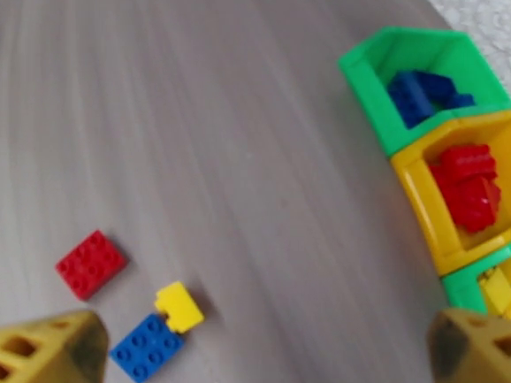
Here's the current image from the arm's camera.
### If this picture were rotated 180 degrees, would the red brick at [93, 264] end up to the left or right of the yellow brick at [179, 306]?
right

### If the robot's leftward approach in the camera view was meant to end in line with the red brick at [93, 264], which error did it make, stopped short or overshot?
stopped short

### Which of the red brick at [93, 264] or the blue brick at [146, 348] survives longer if the picture is cropped downward from its top?
the blue brick

